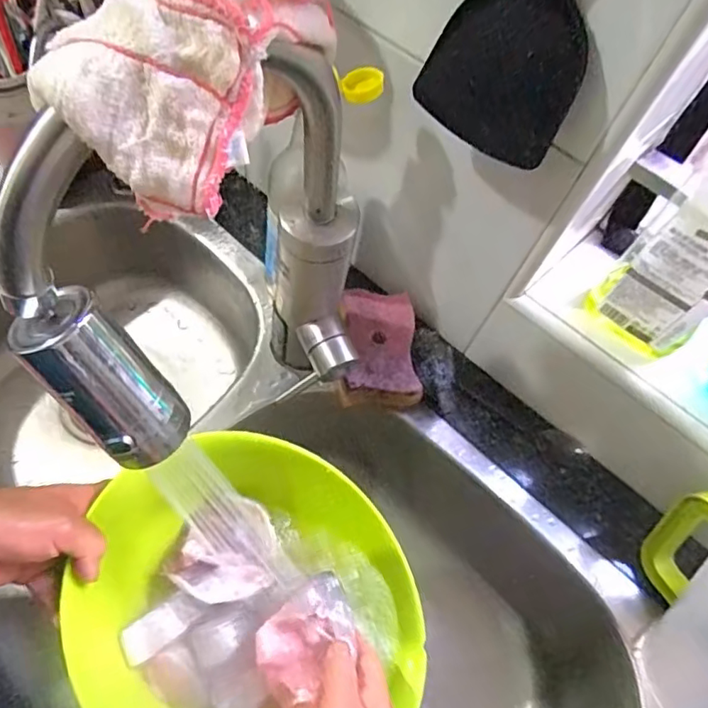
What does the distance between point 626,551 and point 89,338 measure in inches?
19.26

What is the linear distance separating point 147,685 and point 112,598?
7.0 cm

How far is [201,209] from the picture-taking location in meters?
0.202

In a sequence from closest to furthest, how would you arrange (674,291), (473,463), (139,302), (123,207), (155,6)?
(155,6)
(674,291)
(473,463)
(123,207)
(139,302)

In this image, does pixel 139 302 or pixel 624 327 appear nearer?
pixel 624 327

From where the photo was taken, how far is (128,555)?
0.420 meters

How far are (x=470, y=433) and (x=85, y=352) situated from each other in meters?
0.384

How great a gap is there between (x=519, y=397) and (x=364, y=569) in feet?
0.746

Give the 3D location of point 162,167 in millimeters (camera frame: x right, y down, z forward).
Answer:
(-69, -66, 195)

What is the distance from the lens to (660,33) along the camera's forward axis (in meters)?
0.315

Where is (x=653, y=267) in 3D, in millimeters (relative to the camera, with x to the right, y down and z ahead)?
(215, -63, 431)

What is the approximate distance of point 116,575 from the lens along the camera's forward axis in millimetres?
414

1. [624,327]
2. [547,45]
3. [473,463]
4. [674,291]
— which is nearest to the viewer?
[547,45]

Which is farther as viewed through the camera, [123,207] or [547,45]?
[123,207]

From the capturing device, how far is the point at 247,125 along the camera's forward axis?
217 millimetres

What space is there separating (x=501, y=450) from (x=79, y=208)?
526 millimetres

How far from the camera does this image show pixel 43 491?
0.369m

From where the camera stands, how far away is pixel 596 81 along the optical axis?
34.4 cm

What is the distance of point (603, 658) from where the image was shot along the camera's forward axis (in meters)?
0.564

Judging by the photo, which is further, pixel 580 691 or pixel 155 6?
pixel 580 691

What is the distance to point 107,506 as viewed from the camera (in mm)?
389

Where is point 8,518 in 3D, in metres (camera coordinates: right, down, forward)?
(-0.215, 0.103, 0.335)

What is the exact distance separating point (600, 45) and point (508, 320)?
242 millimetres
